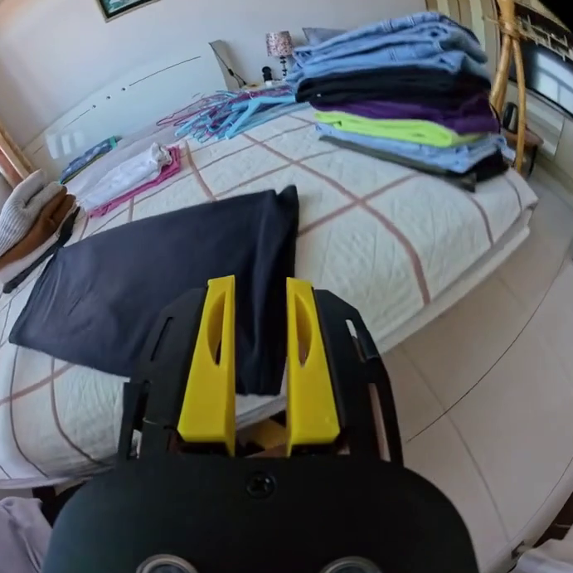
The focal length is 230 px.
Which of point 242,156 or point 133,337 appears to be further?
point 242,156

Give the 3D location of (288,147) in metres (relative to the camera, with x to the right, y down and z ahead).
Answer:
(0.009, -0.322, 0.492)

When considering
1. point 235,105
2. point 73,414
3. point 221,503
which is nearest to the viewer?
point 221,503

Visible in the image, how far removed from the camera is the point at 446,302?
0.320m

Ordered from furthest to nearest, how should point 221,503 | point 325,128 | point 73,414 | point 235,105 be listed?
point 235,105 → point 325,128 → point 73,414 → point 221,503

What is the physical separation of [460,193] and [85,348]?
0.609 m

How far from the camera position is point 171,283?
0.919ft

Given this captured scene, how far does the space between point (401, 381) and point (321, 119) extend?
0.784 m

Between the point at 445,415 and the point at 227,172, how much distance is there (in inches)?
36.38

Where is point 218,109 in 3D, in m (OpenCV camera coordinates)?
(-0.237, -0.676, 0.719)

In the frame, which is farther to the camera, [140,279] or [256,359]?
[140,279]

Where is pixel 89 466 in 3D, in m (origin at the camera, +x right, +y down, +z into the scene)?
(-0.306, 0.273, 0.205)

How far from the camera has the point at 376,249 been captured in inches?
10.75

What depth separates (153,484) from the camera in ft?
0.116

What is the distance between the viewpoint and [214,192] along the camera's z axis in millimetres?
412

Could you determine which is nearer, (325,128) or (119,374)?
(119,374)

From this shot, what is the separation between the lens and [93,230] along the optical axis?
0.458 metres

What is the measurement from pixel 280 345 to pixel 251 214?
192 mm

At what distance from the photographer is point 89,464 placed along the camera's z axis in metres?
0.204

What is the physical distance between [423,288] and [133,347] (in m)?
0.371

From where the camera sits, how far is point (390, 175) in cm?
35.7

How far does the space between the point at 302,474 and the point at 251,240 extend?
0.280 meters

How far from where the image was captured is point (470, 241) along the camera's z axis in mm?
288
